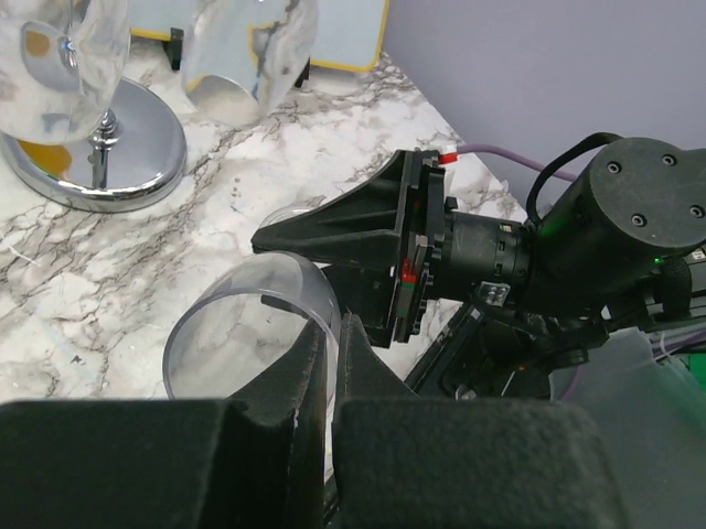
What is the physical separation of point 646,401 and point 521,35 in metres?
0.558

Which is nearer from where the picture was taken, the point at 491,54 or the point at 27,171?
the point at 27,171

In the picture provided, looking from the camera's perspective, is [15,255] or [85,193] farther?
[85,193]

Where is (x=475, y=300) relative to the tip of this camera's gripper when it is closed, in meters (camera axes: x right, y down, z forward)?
(0.080, 0.000, 0.116)

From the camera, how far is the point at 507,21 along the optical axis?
593 mm

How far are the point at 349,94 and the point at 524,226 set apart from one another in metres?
0.413

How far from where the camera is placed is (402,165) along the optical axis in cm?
27.3

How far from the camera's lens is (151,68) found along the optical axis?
0.458 m

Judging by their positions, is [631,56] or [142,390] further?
[631,56]

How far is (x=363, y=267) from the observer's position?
23.0cm

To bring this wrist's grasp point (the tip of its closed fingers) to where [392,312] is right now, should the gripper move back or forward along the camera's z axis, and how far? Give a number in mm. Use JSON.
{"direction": "forward", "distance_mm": 101}

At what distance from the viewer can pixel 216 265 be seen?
15.97 inches

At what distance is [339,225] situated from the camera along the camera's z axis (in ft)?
0.809

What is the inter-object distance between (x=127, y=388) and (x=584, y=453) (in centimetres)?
36.5

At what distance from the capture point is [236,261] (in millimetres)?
416

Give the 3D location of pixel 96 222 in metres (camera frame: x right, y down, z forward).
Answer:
(-0.224, -0.041, 0.369)

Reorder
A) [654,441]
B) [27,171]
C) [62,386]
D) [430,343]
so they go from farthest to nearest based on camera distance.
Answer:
[654,441] → [430,343] → [27,171] → [62,386]

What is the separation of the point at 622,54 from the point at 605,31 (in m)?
0.037

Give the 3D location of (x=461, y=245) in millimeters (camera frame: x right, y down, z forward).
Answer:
(61, -14, 251)

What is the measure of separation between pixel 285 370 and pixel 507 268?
0.189 metres

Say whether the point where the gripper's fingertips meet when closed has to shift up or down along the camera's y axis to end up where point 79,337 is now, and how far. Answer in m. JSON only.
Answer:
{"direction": "down", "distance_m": 0.033}

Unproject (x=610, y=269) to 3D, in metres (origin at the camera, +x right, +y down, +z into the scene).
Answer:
(0.125, 0.000, 0.211)

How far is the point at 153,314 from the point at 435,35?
57.6 cm

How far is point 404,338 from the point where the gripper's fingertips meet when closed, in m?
0.127

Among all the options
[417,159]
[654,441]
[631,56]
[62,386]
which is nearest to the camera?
[417,159]

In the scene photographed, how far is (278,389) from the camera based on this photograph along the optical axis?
8.4 cm

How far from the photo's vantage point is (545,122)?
63.9cm
